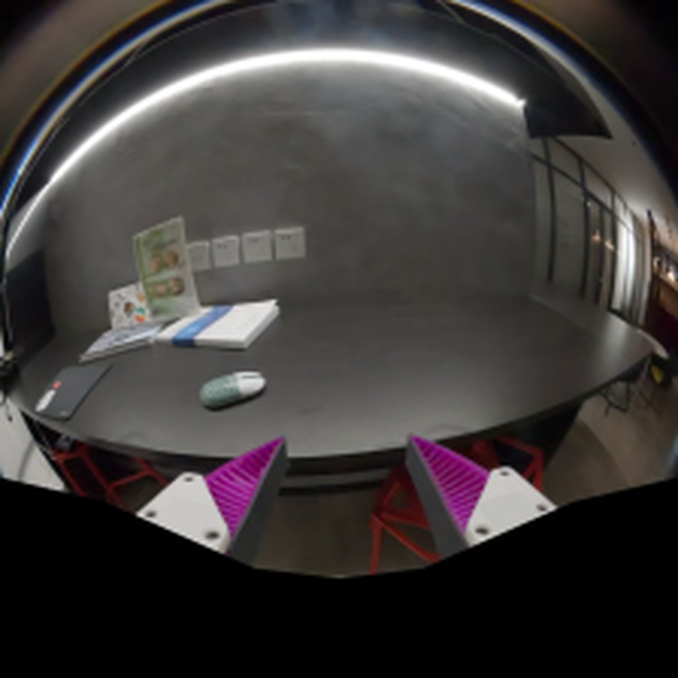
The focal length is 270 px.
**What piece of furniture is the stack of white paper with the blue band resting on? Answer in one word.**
Table

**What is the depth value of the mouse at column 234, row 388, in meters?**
I'd say 0.379m.

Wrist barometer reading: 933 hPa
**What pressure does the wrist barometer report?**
933 hPa

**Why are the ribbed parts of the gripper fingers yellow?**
The ribbed parts of the gripper fingers are purple, not yellow.

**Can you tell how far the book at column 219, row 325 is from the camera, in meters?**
It's about 0.630m away.

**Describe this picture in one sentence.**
A gripper with two purple-ribbed fingers faces a dark table against a grey wall, with papers, a card and a small green and white object on the table.

